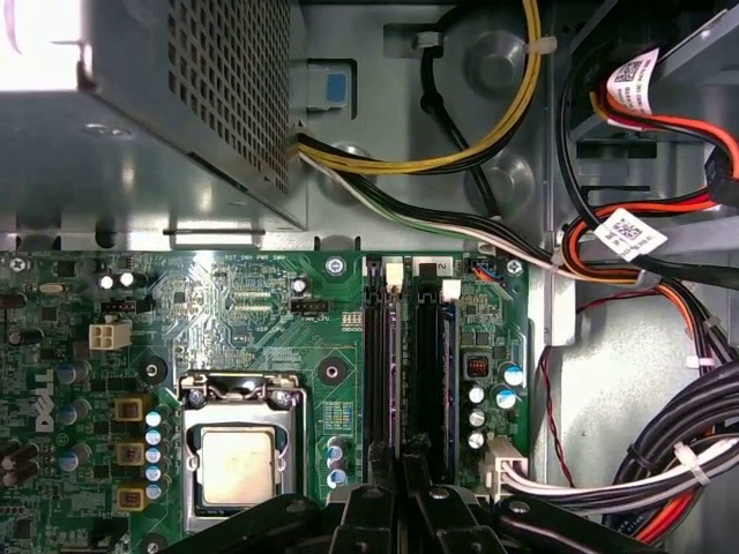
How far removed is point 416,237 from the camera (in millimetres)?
193

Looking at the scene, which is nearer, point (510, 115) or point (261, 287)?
point (510, 115)

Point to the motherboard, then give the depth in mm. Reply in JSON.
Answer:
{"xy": [278, 335], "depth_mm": 188}

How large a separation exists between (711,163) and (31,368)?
9.98 inches

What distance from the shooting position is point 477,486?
17.8cm

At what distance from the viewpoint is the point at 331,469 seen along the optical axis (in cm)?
18.7

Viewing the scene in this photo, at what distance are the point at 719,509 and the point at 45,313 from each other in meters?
0.308

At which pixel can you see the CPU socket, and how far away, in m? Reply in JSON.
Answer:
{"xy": [237, 456], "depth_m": 0.183}

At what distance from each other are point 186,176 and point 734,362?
0.156m

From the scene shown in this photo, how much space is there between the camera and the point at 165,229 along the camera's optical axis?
19.1 centimetres

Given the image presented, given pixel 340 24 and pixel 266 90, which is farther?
pixel 340 24

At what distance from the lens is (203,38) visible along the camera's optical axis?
7.9cm

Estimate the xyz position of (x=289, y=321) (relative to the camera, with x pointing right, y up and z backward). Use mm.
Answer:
(-33, -16, -188)

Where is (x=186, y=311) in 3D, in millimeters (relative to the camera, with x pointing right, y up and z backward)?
(-76, -12, -189)

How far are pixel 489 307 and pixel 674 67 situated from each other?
0.100 m

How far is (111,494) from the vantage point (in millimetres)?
190

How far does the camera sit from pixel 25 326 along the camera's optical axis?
0.190 metres

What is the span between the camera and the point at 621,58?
5.13 inches
